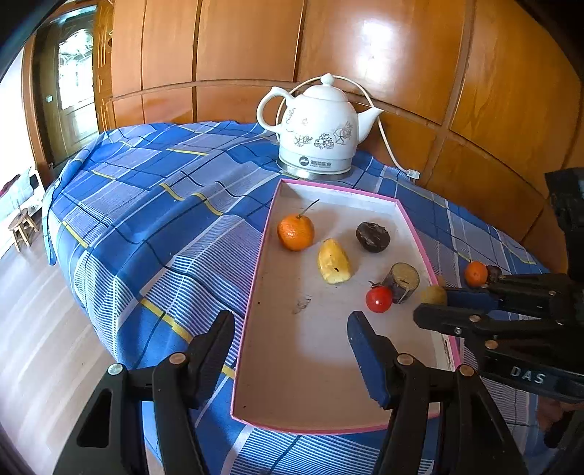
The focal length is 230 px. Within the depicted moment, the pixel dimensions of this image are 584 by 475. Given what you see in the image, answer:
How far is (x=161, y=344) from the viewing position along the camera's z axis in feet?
0.536

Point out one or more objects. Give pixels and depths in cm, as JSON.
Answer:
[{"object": "dark wrinkled fruit", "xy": [372, 236], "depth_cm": 25.3}, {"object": "cut dark-skinned stub", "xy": [402, 281], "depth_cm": 20.3}, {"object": "small brown round fruit", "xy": [434, 294], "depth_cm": 13.4}, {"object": "pink-rimmed white tray", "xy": [339, 190], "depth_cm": 31.8}, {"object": "white electric kettle", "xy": [316, 128], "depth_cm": 32.7}, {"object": "red tomato", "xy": [379, 298], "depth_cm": 19.2}]

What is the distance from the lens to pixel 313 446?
125mm

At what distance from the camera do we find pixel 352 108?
33.7 centimetres

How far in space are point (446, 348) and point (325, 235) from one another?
0.634 feet

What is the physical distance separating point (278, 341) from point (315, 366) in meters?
0.037

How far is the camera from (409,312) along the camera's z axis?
20.7 cm

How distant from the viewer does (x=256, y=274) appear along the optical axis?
0.628ft

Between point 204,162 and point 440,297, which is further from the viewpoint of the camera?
point 204,162

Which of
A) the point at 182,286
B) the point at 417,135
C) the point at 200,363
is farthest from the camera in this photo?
the point at 417,135

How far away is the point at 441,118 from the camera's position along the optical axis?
355 mm

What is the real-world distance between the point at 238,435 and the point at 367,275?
204 mm

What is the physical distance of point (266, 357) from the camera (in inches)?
6.56

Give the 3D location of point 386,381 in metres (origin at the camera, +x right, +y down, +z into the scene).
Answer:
(0.034, 0.045, 0.065)

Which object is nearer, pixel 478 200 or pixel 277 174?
pixel 277 174

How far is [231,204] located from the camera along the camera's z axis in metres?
0.307

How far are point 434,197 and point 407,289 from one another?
0.358m

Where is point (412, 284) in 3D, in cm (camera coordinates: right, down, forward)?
(12.4, 3.0, 20.1)
